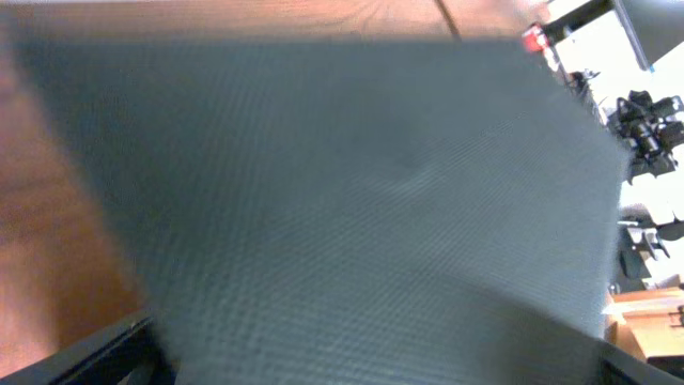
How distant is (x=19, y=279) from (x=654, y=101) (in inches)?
77.59

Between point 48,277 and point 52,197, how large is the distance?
52 mm

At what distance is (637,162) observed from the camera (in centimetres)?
118.4

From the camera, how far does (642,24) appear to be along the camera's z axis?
121.4cm

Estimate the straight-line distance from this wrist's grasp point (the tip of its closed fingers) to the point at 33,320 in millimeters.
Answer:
215

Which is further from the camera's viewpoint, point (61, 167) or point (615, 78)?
point (615, 78)

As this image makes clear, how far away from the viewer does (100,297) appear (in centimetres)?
22.6

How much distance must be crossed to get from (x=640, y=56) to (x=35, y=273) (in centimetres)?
179.8

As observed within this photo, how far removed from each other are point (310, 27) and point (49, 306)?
1.335ft

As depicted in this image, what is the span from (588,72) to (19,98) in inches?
80.72

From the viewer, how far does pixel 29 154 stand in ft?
0.74

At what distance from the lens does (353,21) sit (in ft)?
1.75

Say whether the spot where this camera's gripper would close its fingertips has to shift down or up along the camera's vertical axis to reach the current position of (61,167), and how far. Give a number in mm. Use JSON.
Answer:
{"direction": "up", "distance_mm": 51}

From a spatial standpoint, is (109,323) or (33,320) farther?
(109,323)

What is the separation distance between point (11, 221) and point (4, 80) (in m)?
0.10

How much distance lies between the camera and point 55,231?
0.724 ft

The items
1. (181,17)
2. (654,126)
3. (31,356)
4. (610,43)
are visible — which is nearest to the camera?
(31,356)

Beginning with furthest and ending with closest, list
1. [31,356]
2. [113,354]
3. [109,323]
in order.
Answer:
1. [109,323]
2. [31,356]
3. [113,354]

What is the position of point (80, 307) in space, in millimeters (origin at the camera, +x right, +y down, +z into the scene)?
(-167, 72, 218)

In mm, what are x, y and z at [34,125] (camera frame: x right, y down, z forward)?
(-209, -45, 231)

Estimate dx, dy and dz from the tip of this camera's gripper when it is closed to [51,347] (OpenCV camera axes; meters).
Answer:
(-0.172, 0.057, 0.108)

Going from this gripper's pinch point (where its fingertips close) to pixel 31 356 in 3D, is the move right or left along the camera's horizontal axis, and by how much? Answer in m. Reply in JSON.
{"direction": "left", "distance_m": 0.178}

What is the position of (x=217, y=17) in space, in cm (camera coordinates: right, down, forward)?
(-13.3, -18.4, 36.1)

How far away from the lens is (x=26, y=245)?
21.0 cm

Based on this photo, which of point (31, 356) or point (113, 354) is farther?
point (31, 356)

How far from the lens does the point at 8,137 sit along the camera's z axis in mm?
220

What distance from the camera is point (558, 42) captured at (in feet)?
4.72
